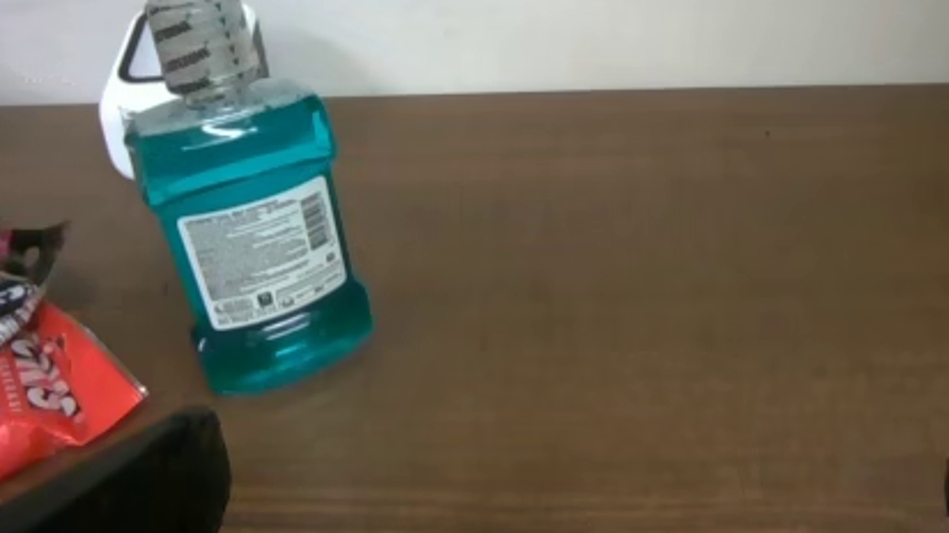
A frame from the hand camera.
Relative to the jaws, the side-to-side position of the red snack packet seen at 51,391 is 21.9 cm to the left.
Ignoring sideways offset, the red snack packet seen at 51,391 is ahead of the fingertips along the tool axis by 16.5 cm.
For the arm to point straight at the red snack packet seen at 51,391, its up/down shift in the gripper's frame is 13.5 cm down.
